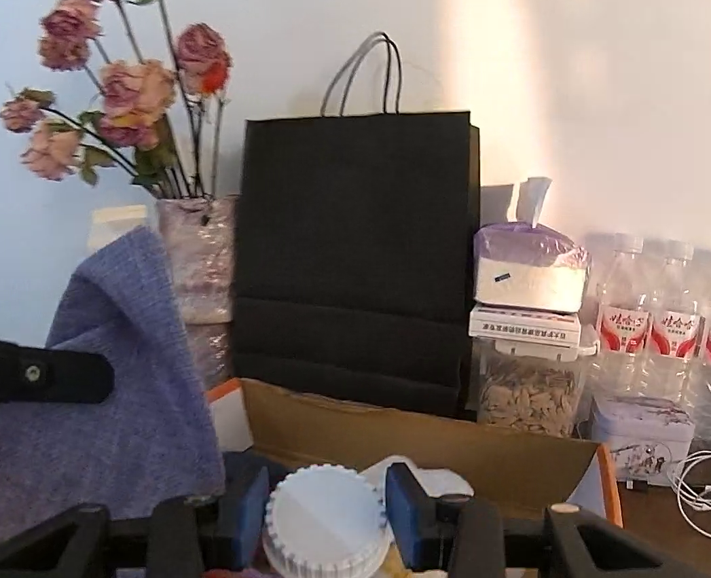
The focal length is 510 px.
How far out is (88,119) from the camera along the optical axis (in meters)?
0.551

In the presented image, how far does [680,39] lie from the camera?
446 millimetres

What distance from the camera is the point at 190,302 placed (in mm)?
569

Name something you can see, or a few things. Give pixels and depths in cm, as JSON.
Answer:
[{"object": "white ribbed-cap container", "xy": [324, 534], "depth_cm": 11.1}, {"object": "box", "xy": [427, 444], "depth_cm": 39.8}]

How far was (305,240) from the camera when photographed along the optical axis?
1.719 feet

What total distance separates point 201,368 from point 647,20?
0.689m

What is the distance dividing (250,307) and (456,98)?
1.108 feet

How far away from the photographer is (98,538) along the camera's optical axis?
0.070 m

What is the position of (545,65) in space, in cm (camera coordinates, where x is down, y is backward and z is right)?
(-26.0, -51.0, 21.7)

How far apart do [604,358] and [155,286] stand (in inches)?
18.50

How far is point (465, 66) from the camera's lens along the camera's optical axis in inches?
21.35

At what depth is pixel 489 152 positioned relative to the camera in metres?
0.550

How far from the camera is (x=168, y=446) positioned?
0.166 m

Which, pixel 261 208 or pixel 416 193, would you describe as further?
pixel 261 208

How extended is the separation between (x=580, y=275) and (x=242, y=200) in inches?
14.06

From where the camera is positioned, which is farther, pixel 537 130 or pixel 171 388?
pixel 537 130

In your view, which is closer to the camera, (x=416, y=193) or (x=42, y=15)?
(x=416, y=193)

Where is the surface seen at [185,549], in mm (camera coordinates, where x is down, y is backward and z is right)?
(40, -68, -27)
